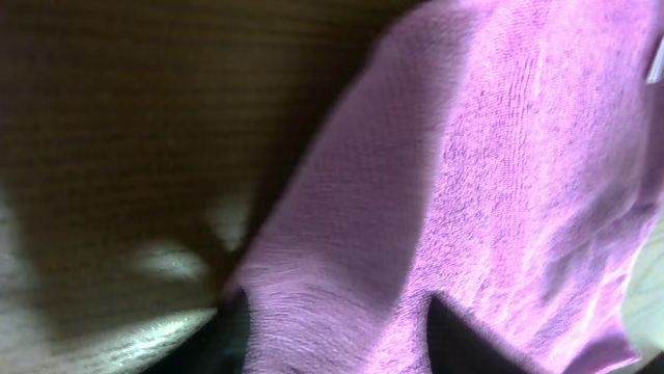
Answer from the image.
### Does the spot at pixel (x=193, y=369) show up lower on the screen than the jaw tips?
Yes.

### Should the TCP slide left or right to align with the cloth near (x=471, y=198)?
With the gripper as reference, the cloth near (x=471, y=198) sits to the right.

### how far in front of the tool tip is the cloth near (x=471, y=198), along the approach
The remaining forward travel before the fingers are even with the cloth near (x=471, y=198) is 45 millimetres.

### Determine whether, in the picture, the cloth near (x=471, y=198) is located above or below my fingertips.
In the picture, the cloth near (x=471, y=198) is above the fingertips.

